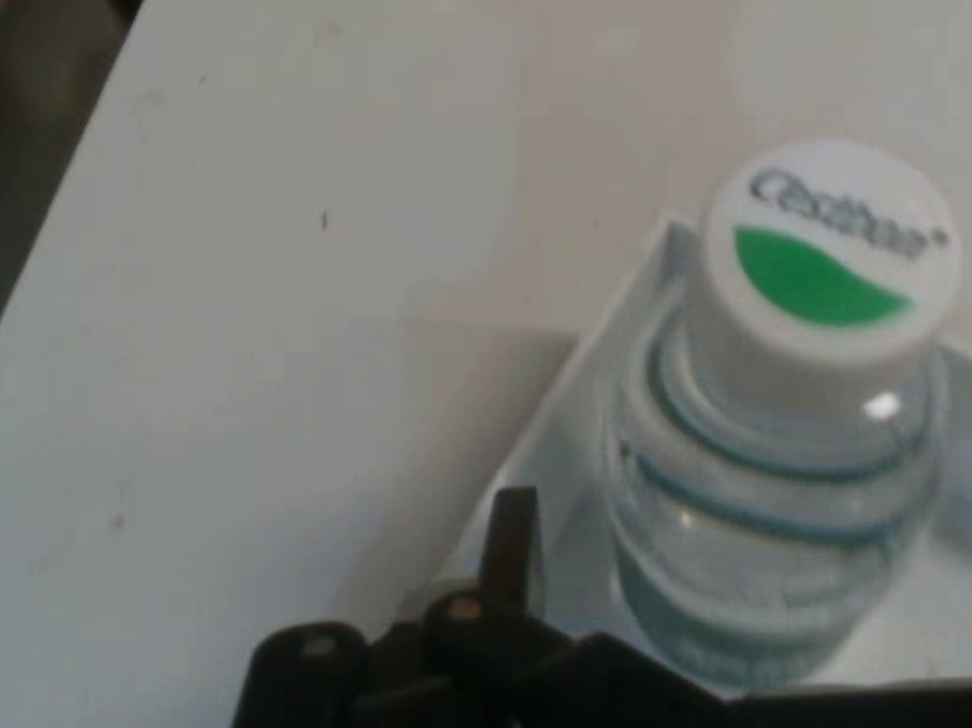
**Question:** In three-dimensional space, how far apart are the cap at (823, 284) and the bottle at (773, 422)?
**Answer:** 2.8 centimeters

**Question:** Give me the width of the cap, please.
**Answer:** 3.6 centimeters

